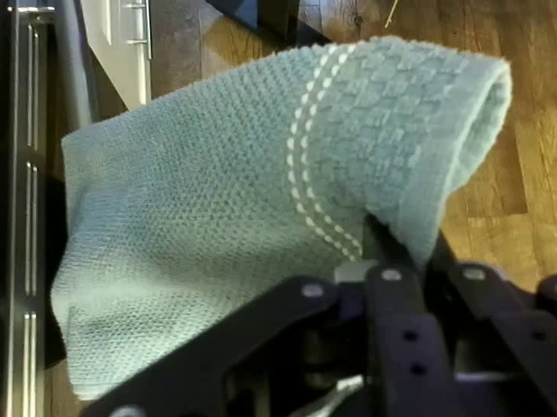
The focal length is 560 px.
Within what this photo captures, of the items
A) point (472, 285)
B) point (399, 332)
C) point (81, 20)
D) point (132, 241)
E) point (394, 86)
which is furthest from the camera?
point (81, 20)

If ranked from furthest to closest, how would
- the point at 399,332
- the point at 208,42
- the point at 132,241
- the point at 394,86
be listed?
1. the point at 208,42
2. the point at 132,241
3. the point at 394,86
4. the point at 399,332

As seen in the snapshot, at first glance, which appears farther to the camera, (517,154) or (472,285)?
(517,154)

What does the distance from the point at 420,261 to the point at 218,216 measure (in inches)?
2.59

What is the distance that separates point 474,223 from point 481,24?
0.508 m

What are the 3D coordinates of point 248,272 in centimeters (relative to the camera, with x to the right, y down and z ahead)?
(-0.9, 2.0, 17.5)

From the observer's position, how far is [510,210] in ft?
4.363

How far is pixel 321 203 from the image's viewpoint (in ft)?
0.532

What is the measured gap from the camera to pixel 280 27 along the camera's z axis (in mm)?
1250

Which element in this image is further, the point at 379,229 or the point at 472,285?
the point at 379,229

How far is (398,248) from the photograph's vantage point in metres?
0.143

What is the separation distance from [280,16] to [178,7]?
28.3 cm

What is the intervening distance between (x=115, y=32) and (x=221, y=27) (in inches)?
18.53

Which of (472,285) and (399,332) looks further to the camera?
(472,285)

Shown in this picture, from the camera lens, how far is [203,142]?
0.183m

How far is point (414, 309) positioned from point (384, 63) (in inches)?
2.93

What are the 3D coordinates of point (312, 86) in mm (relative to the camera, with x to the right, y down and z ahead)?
(10, -36, 163)

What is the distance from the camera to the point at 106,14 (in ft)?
2.782

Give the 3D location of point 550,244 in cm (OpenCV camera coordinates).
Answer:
(65.3, 8.6, 132.4)

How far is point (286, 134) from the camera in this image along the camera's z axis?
0.540 ft

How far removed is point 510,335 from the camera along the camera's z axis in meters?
0.095

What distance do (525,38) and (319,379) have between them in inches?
58.56

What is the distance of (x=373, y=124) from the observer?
0.151m
